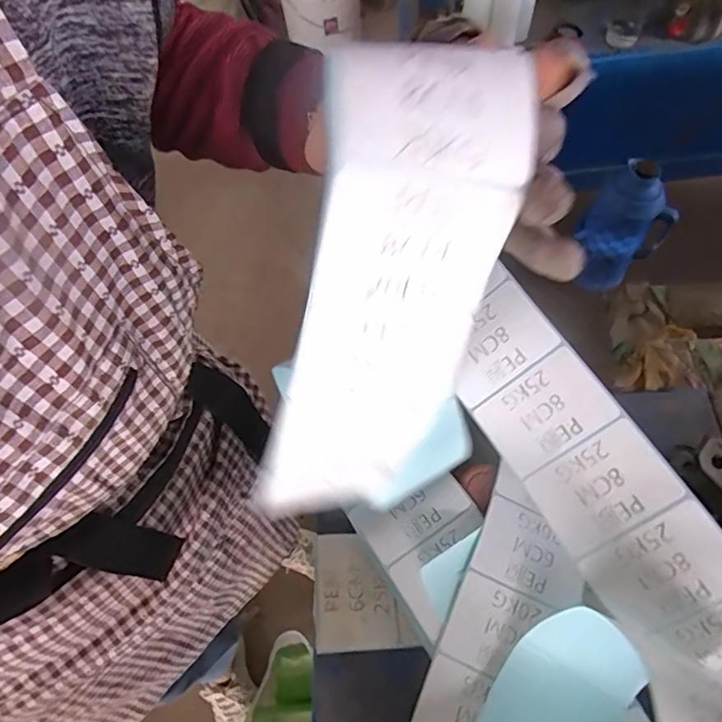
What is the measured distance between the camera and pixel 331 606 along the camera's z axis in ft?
1.115

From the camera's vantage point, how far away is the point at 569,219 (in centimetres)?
147.5

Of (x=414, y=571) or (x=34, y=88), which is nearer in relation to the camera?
(x=34, y=88)

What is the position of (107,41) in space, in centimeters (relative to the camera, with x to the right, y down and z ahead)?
(-11.2, -14.1, 23.1)

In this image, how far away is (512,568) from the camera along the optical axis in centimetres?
32.7

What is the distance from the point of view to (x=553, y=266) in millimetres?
217

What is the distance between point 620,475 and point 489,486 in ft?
0.285

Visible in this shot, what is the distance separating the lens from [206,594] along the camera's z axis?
0.504m

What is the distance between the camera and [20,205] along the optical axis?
181 millimetres

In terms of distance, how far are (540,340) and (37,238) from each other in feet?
0.837

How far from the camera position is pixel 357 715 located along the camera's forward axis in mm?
313

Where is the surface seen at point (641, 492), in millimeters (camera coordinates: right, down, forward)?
(153, 72, 285)

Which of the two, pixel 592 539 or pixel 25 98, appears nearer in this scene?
pixel 25 98

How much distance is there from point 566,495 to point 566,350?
0.084 m

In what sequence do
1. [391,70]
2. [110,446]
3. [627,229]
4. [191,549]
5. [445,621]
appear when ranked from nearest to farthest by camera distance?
[391,70]
[110,446]
[445,621]
[191,549]
[627,229]

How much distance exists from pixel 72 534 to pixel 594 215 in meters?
1.442

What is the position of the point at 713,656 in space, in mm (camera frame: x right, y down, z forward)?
(188, 157, 278)

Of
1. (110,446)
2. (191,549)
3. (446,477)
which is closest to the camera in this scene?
(110,446)

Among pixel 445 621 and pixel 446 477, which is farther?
pixel 446 477

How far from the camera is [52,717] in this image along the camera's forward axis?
479 mm

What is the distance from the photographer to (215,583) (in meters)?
0.505

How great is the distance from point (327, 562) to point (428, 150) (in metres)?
0.278

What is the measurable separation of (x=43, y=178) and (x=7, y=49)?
0.040m
